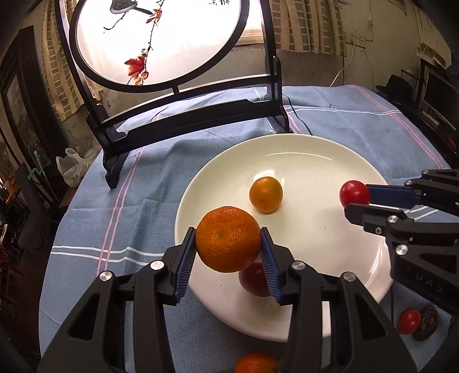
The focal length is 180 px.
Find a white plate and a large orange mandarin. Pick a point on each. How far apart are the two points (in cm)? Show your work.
White plate: at (311, 167), depth ≈ 22.6 cm
Large orange mandarin: at (228, 238), depth ≈ 9.9 cm
Offset across the image ≈ 13.1 cm
Depth offset = 22.6 - 9.9 = 12.7 cm
Straight-line distance = √(offset across the image² + depth offset²) = √(13.1² + 12.7²) = 18.2 cm
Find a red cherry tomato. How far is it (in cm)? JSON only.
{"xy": [352, 192], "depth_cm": 11.4}
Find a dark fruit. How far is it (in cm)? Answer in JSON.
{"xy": [252, 279], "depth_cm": 12.1}
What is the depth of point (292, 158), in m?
0.239
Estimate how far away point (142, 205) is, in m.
0.228
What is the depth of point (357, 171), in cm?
18.9
